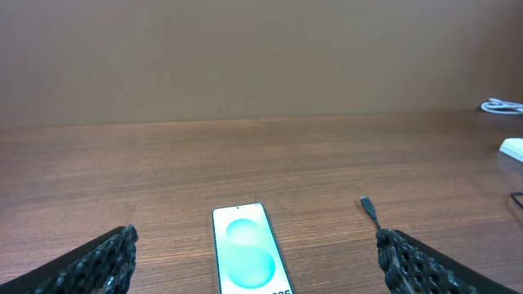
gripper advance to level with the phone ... 13 cm.
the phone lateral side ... Left.
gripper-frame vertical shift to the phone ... Down 16 cm.
